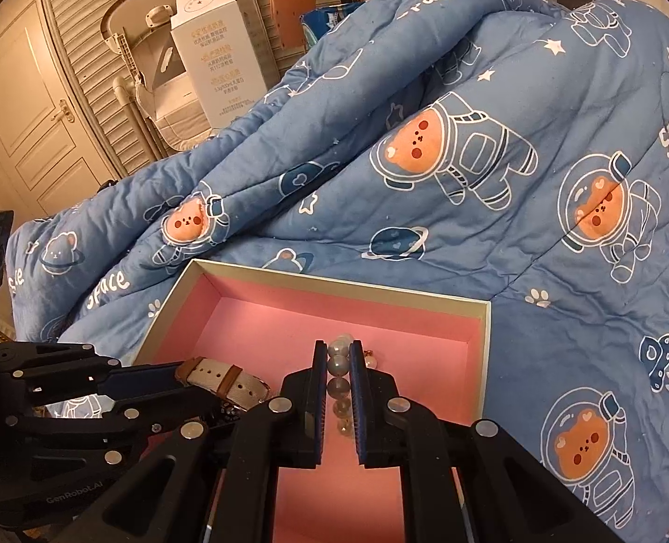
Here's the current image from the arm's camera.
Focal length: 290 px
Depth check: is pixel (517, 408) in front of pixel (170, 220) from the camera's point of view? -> Yes.
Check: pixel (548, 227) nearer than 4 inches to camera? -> No.
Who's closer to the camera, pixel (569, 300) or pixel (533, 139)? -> Pixel (533, 139).
